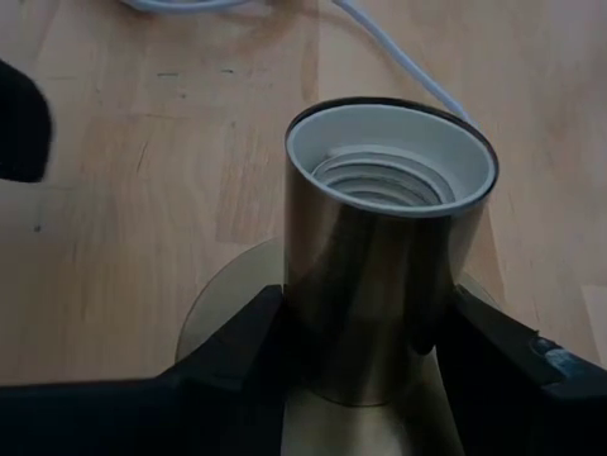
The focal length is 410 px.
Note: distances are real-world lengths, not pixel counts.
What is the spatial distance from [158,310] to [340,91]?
13.6 cm

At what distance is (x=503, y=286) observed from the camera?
0.590 feet

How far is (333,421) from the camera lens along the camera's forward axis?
98mm

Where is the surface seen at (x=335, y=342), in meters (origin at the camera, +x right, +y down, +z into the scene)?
(0.007, 0.024, 0.085)

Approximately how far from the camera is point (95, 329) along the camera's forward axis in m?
0.147

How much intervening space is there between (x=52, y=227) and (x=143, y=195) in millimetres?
34

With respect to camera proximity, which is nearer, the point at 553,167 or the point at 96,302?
the point at 96,302

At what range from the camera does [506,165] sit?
0.209m

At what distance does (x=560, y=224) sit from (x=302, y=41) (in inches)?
6.46

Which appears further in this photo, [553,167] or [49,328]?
[553,167]

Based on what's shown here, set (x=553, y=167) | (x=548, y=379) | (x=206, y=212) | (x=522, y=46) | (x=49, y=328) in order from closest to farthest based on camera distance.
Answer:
(x=548, y=379) < (x=49, y=328) < (x=206, y=212) < (x=553, y=167) < (x=522, y=46)

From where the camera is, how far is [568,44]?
259mm

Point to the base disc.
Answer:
(221, 318)

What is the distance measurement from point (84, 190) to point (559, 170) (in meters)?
0.231

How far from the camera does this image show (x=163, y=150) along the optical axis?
0.587ft

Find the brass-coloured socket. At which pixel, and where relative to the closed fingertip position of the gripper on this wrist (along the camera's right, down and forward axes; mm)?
(385, 215), offset (-3, -22, -44)

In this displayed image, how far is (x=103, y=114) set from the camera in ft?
0.594

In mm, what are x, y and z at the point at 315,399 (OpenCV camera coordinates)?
(3, 42, 99)

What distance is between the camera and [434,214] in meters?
0.065
